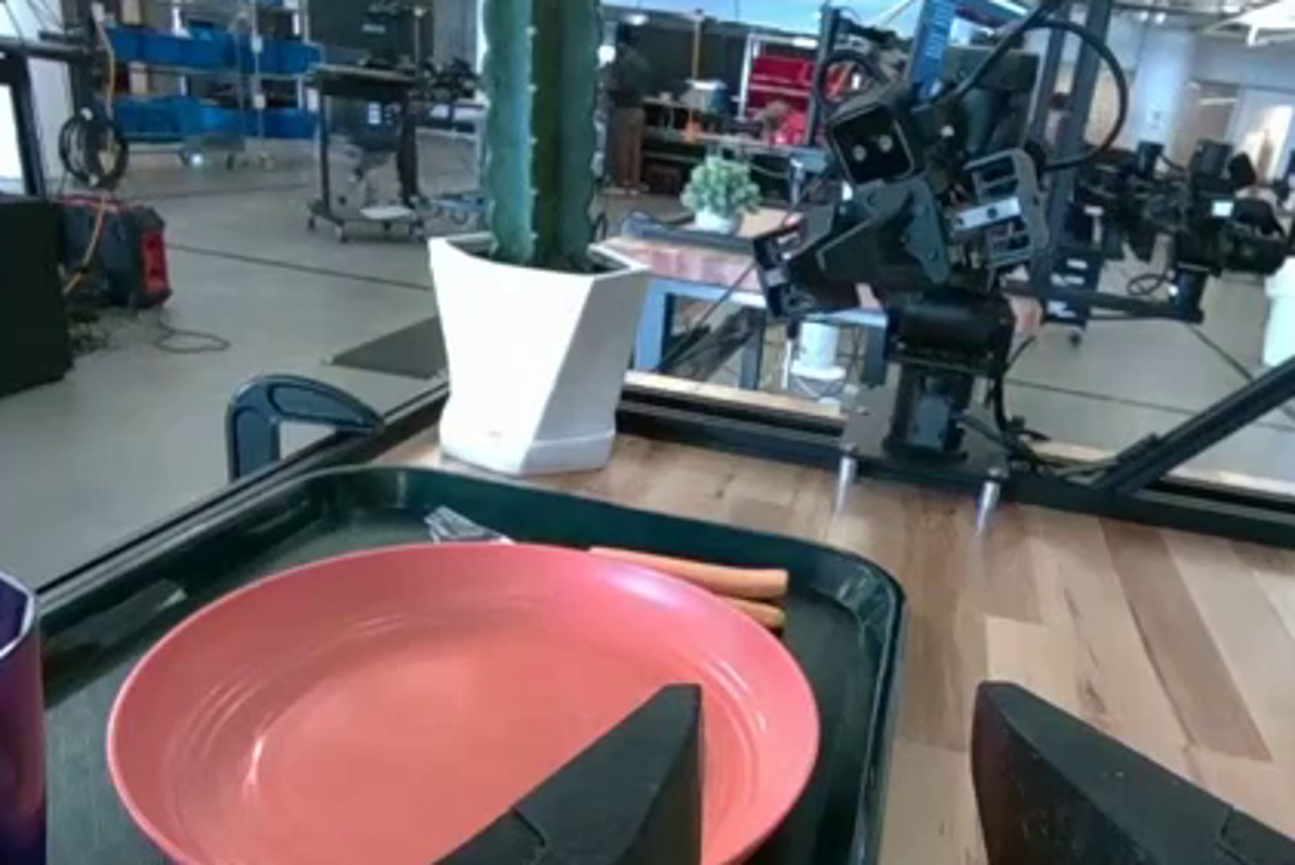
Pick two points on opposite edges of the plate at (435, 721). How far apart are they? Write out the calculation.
Real size ≈ 24.3 cm
Edge pixels: (110, 761), (810, 688)
Apparent size = √((810 − 110)² + (761 − 688)²) = 704 px
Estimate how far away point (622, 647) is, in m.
0.465
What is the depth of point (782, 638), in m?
0.518
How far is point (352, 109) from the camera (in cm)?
490.1
